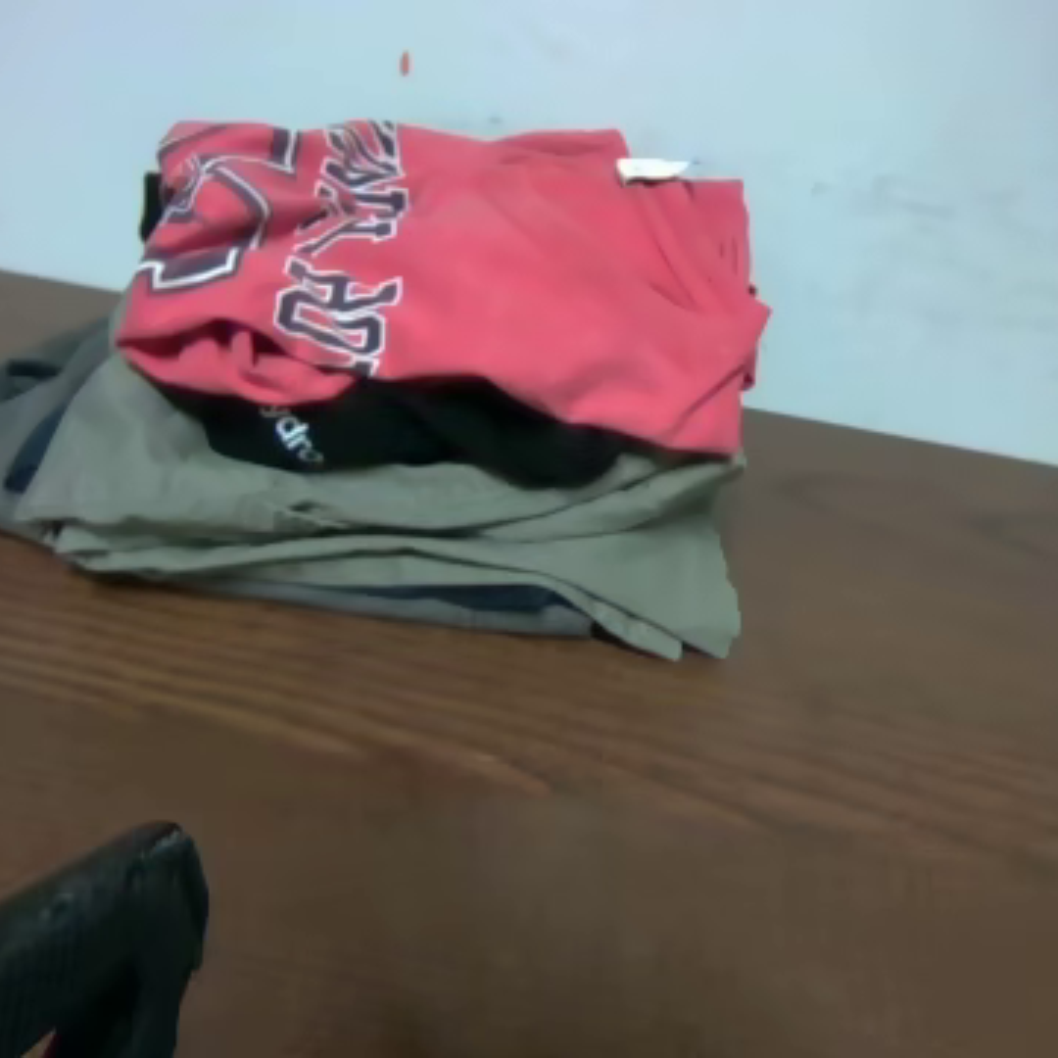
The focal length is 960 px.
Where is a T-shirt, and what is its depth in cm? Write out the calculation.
Location: (386, 251)
Opposite edges: (150, 237), (760, 303)
Size in pixels = √((760 - 150)² + (303 - 237)²) = 614 px
Real size ≈ 23.1 cm
Distance = focal length × real size / size in pixels = 960 × 23.1 / 614 = 36.1 cm
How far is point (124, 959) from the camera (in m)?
0.081
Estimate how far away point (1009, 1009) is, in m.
0.282
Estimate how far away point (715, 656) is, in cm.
39.9
